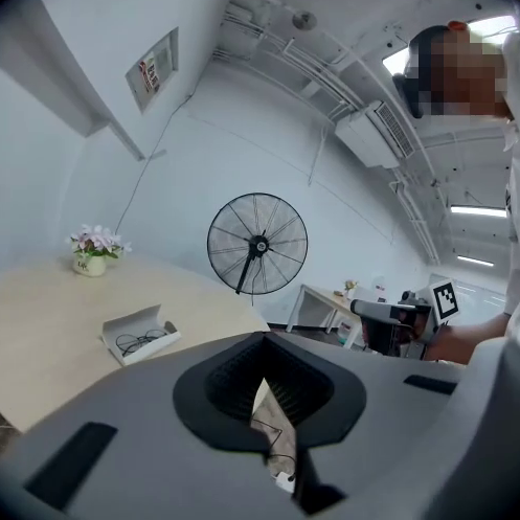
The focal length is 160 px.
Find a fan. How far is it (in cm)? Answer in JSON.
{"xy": [257, 238], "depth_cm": 121.1}
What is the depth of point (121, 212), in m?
1.182
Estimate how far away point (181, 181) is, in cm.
143.5
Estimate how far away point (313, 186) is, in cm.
199.9
